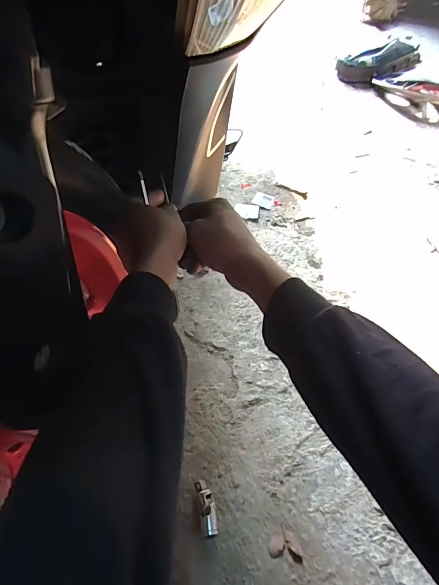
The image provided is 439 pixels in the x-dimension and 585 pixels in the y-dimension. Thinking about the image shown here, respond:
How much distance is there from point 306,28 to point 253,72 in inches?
15.35

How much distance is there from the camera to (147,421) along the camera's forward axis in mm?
200

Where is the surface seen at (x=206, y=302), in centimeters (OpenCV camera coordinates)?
(-2.5, 2.1, 73.3)

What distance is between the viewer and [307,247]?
83.0 centimetres

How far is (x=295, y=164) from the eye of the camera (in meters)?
0.99

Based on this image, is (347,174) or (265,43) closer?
(347,174)

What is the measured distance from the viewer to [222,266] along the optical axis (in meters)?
0.35

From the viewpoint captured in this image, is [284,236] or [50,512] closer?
[50,512]

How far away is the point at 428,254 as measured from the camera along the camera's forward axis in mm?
836

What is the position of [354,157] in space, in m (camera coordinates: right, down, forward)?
(0.375, -0.375, 1.016)

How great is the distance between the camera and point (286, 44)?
1363mm

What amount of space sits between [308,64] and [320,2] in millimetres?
643

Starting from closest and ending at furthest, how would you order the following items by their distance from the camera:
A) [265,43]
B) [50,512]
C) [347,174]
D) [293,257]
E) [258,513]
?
[50,512]
[258,513]
[293,257]
[347,174]
[265,43]

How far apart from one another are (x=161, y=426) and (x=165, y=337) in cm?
5.9

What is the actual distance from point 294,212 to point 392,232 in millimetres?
238

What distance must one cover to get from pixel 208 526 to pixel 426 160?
1.03 metres

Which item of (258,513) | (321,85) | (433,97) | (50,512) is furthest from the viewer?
(321,85)

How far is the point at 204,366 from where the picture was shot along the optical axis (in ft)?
2.16

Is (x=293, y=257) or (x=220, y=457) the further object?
(x=293, y=257)

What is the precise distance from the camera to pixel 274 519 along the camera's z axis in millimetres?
523

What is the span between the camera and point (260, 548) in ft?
1.65

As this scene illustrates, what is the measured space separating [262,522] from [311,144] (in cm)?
94.0

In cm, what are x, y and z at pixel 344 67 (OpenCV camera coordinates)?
(41.8, -75.1, 122.3)
